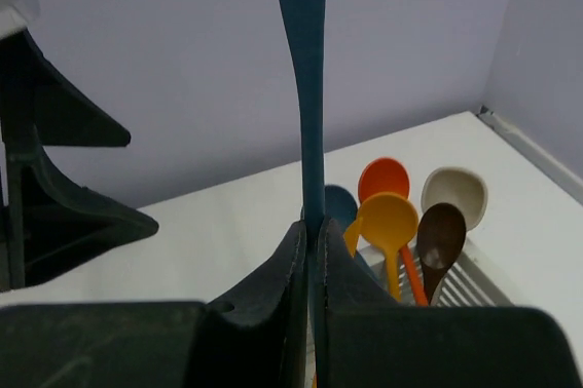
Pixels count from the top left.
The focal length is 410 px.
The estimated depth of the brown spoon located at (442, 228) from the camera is 0.277 metres.
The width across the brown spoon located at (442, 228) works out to 0.029 metres.
